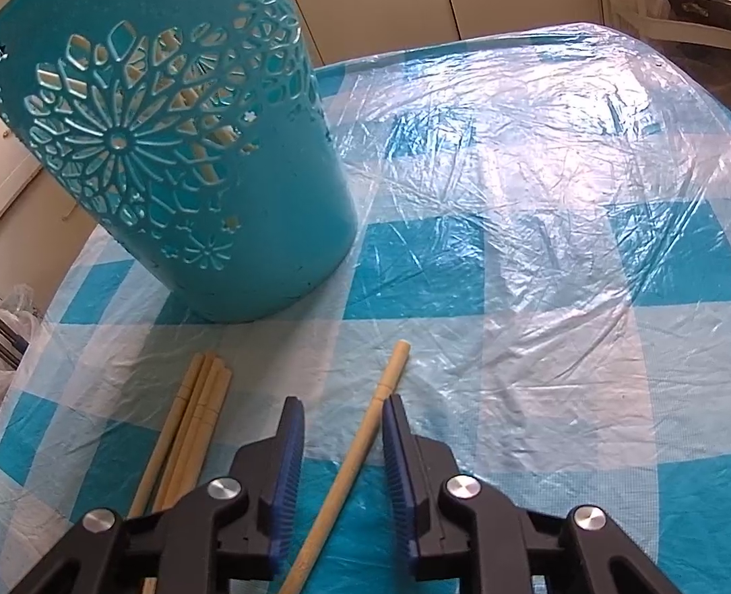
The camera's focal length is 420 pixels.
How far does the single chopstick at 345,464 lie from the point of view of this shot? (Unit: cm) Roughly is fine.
I'd estimate 12cm.
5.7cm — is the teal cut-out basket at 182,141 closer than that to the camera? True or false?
False
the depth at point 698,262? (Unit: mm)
The camera is 121mm from point 698,262.
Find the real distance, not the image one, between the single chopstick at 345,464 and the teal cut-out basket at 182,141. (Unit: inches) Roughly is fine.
I'd say 4in.
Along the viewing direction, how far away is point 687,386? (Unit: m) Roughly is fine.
Roughly 0.10m from the viewpoint.
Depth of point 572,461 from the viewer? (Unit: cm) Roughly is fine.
I'd estimate 10cm.
